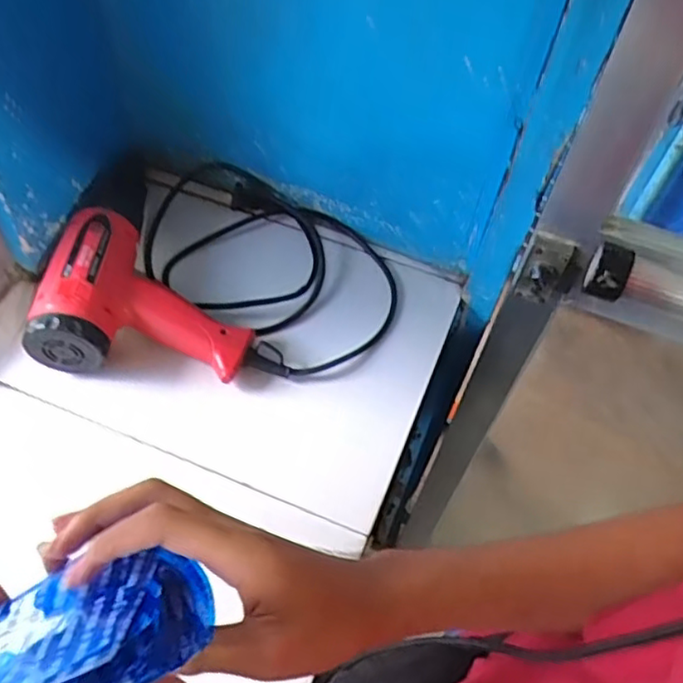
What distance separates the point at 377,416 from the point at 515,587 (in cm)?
29.6

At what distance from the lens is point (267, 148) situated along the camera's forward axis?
2.258 ft

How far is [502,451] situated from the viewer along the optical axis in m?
1.57

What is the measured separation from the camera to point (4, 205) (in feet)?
1.96

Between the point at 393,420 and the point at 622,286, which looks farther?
the point at 393,420

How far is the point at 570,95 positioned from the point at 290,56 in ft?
0.77

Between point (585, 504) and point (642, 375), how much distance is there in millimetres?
364

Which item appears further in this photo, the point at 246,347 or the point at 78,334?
the point at 246,347

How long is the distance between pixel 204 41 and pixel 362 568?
0.50 meters

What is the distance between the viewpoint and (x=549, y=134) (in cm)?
51.7

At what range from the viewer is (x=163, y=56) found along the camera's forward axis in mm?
645

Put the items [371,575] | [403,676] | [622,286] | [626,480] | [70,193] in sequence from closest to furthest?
1. [371,575]
2. [403,676]
3. [622,286]
4. [70,193]
5. [626,480]

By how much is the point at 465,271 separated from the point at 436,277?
32mm

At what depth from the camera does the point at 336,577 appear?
0.32 metres

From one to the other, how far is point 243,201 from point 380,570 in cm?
49.6

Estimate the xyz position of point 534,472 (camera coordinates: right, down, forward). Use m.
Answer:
(0.456, 0.311, 1.562)

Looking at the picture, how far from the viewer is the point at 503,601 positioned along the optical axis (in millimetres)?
336

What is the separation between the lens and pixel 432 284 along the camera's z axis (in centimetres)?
71.4

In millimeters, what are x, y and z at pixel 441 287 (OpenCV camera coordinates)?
(108, -58, 712)

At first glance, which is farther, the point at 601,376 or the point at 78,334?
the point at 601,376

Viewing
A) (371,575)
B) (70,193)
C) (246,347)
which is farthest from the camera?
(70,193)

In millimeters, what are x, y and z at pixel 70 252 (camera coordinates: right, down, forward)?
(-239, -78, 589)

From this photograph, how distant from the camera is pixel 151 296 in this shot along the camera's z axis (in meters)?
0.61
